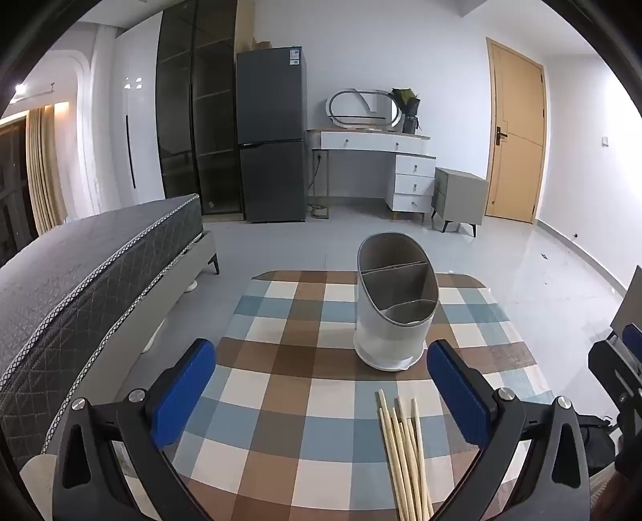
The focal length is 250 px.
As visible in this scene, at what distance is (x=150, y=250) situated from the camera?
0.710 meters

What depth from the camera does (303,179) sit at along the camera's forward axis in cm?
175.7

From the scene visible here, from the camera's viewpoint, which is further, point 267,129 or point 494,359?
point 267,129

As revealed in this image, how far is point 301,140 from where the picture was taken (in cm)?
157.5

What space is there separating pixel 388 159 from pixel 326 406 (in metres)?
2.115

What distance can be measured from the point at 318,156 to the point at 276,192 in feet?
1.906

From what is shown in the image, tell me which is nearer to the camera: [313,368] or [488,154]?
[313,368]

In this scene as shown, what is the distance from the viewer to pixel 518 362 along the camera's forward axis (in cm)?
32.0

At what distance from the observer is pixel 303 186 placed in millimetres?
1786

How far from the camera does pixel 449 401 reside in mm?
80

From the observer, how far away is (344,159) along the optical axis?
214.3 centimetres

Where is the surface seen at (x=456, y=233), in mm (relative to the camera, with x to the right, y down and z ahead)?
(1110, -332, 1789)

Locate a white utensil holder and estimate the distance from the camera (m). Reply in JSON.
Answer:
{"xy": [395, 317], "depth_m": 0.302}

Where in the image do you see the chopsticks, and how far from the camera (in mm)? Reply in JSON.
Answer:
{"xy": [403, 449], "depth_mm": 233}

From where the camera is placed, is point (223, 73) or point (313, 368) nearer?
point (313, 368)

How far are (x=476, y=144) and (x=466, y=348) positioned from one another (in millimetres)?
2481

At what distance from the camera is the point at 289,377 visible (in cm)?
34.3

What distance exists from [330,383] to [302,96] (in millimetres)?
1781

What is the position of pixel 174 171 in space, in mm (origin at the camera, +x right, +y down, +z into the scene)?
(-1286, -898, 1771)
